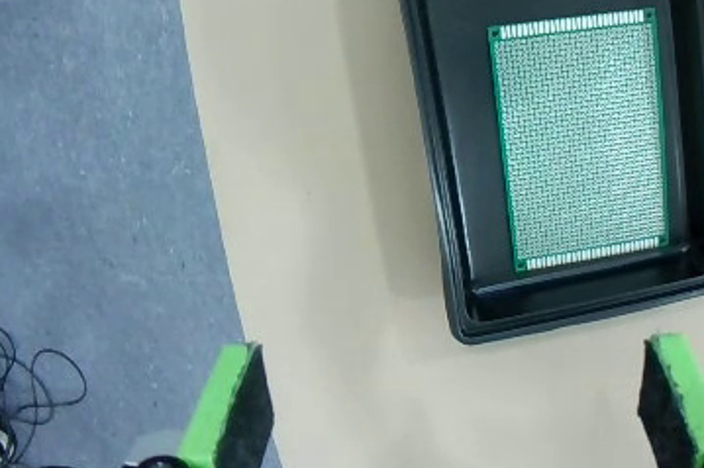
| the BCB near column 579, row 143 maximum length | 11.7 centimeters |
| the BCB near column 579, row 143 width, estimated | 7.7 centimeters |
